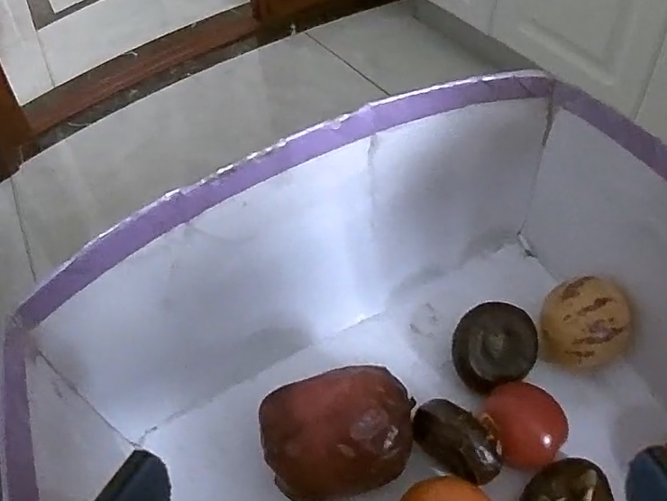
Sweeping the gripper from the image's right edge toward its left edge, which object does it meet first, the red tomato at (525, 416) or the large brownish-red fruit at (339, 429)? the red tomato
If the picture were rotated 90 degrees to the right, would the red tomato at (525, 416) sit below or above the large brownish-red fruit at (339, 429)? below
